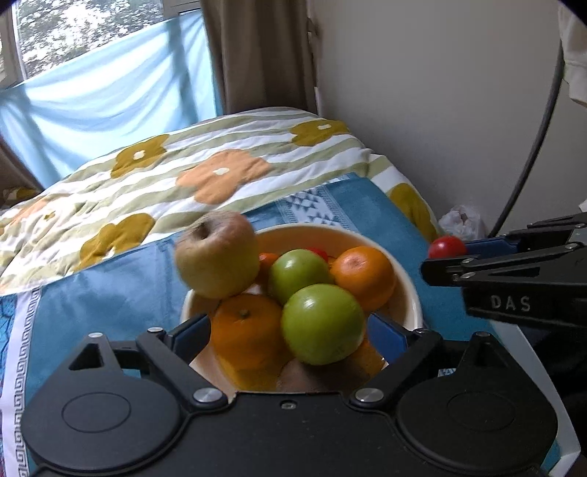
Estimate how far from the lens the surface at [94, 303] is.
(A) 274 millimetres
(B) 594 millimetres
(A)
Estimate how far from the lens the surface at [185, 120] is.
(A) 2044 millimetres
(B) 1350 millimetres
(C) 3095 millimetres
(B)
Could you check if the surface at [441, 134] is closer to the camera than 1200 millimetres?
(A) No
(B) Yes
(B)
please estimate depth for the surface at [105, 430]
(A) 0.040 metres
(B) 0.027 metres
(A)
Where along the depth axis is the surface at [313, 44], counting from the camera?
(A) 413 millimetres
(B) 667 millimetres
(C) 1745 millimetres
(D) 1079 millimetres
(D)
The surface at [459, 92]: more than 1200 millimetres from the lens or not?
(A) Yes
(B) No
(B)
